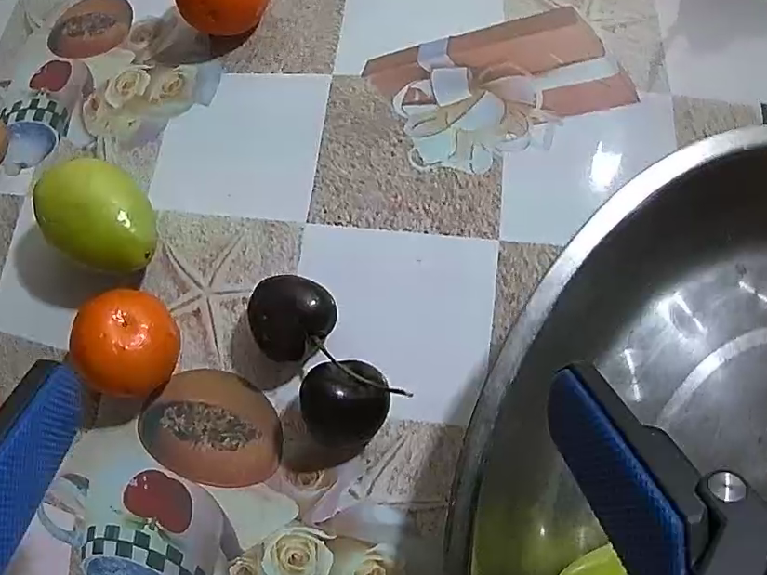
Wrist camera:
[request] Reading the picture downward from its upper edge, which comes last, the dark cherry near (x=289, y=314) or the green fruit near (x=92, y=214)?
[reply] the dark cherry
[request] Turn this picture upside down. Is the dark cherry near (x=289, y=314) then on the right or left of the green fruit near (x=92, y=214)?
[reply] left
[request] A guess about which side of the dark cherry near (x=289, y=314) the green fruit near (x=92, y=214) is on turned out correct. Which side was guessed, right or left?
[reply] left
